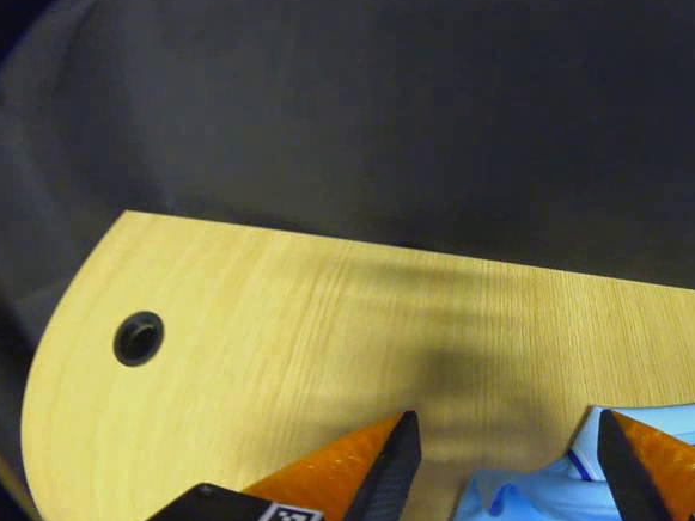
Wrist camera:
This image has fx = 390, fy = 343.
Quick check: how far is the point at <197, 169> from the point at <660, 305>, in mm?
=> around 450 millimetres
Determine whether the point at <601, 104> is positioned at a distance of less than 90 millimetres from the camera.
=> no
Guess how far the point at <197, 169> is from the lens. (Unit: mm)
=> around 319 millimetres
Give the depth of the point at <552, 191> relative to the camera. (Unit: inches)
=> around 8.9 inches
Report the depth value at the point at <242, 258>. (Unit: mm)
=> around 362 millimetres
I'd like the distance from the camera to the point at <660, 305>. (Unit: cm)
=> around 26.2 centimetres
